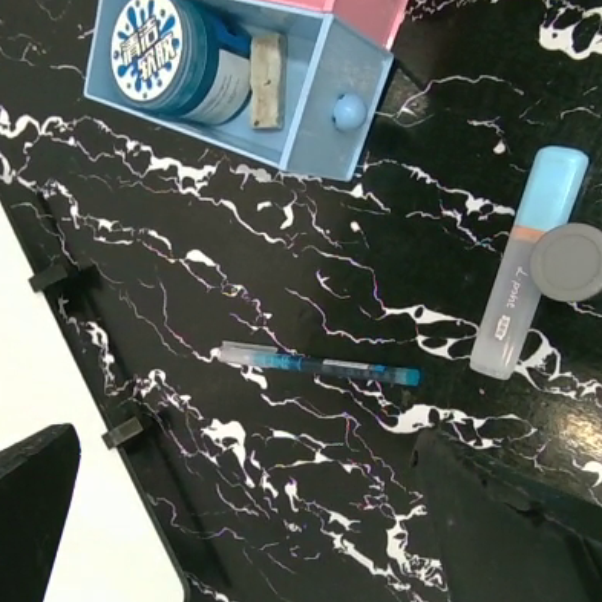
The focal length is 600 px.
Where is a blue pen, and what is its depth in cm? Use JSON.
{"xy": [233, 353], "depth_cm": 41.7}
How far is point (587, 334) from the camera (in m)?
0.30
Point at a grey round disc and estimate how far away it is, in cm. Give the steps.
Position in the image: (575, 258)
Opposite edges: (573, 224), (573, 301)
Size in pixels = 301 - 224 = 77 px
Physical size ~ 3.2 cm
Distance from the camera = focal length * physical size / size in pixels = 600 * 3.2 / 77 = 24.9 cm
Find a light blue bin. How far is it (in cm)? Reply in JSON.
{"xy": [336, 65], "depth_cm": 29.8}
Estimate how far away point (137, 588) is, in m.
0.44
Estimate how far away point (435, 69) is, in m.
0.33
